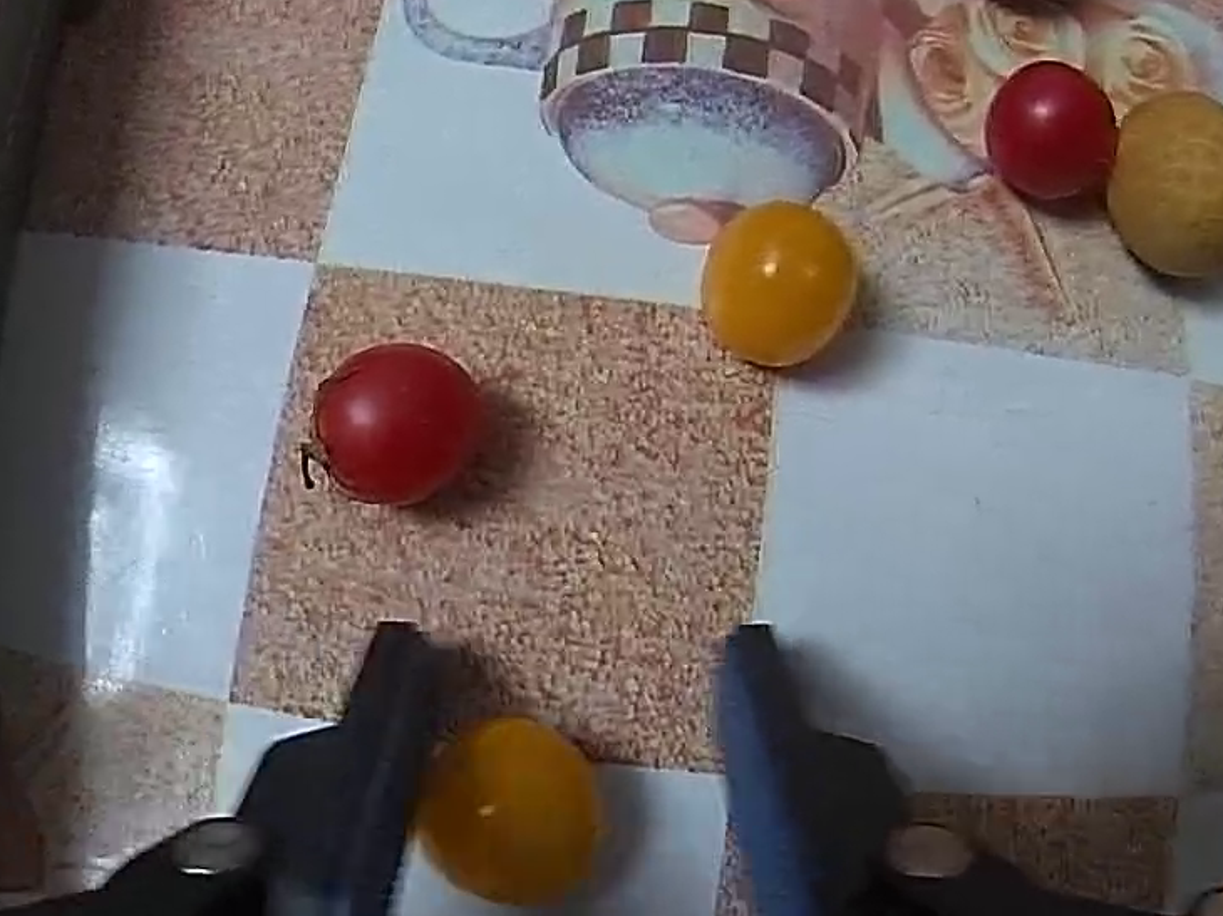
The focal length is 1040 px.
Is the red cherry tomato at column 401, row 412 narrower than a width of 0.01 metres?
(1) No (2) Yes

(1) No

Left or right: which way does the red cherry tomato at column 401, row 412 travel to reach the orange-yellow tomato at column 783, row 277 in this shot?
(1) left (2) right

(2) right

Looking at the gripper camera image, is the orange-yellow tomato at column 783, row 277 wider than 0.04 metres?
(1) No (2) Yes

(1) No

